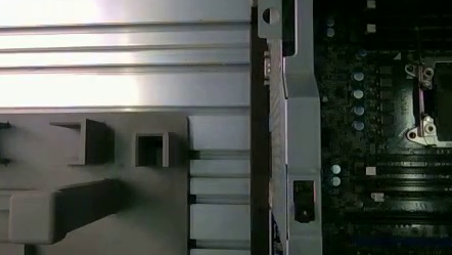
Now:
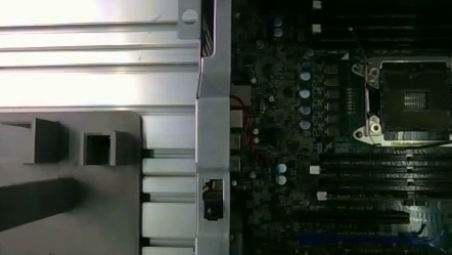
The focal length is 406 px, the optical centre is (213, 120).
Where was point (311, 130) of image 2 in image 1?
[364, 131]
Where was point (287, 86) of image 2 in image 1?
[339, 87]
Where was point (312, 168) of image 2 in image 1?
[368, 169]
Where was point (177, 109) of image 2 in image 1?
[223, 109]
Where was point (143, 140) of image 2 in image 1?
[190, 141]
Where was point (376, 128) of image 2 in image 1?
[431, 129]
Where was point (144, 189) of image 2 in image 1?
[192, 191]
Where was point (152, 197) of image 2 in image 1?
[198, 198]
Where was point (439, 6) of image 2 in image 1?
out of view
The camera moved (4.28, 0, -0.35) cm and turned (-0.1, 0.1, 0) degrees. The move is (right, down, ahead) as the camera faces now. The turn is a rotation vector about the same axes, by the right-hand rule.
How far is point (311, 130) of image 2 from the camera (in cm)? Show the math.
Match in image 1: (364, 131)
Lens distortion: small
Corrected for the turn = (364, 131) rotated by (0.1, -0.1, 0) degrees = (363, 130)
Parallax in x = 363 - 311 = 52 px
Pixels from centre = 363 - 213 = 150 px
Depth = (focal length * move right - pixels from centre * move ahead) / parallax = (406 * 4.28 - 150 * (-0.35)) / 52 = (1737.68 - (-52.5)) / 52 = 1790.18 / 52 = 34.4 cm
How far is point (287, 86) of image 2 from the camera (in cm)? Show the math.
Match in image 1: (339, 87)
Lens distortion: small
Corrected for the turn = (339, 87) rotated by (0.1, -0.1, 0) degrees = (338, 86)
Parallax in x = 338 - 287 = 51 px
Pixels from centre = 338 - 213 = 125 px
Depth = (focal length * move right - pixels from centre * move ahead) / parallax = (406 * 4.28 - 125 * (-0.35)) / 51 = (1737.68 - (-43.75)) / 51 = 1781.43 / 51 = 34.9 cm
